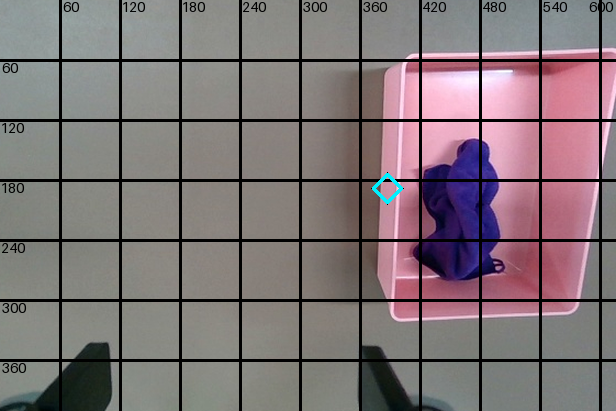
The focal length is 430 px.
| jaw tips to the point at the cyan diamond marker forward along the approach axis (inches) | 15.1 |
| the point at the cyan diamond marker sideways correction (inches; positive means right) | +6.7 |
